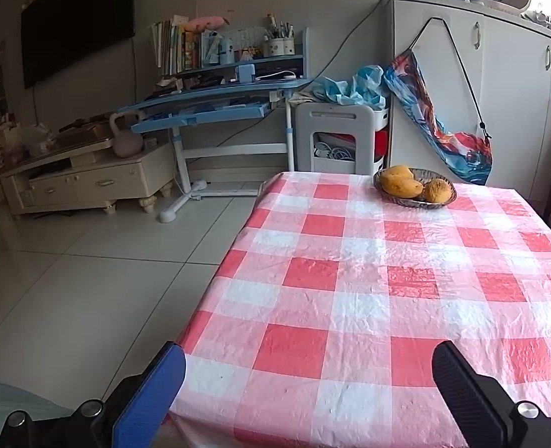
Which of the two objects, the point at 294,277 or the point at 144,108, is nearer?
the point at 294,277

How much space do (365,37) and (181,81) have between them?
92.0cm

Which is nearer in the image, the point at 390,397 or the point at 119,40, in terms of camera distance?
the point at 390,397

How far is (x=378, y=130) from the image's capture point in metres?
1.21

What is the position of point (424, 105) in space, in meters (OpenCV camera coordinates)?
(0.594, -0.502, 1.092)

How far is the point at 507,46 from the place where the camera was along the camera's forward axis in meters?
0.89

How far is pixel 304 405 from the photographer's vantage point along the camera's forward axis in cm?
19.7

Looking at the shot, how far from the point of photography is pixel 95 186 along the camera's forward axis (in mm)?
1526

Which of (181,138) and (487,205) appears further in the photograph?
(181,138)

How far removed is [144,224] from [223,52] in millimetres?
933

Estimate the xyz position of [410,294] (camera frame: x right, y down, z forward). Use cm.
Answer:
(14.0, 7.1, 29.2)

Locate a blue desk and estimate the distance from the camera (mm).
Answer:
[209, 103], 1138 mm

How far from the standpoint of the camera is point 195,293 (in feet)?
3.20

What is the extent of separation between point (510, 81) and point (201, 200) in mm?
1639

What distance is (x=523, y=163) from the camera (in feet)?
3.66

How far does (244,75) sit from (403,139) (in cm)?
72.0

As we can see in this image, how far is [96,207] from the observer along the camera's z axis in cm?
159.8

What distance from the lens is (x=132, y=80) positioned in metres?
1.57
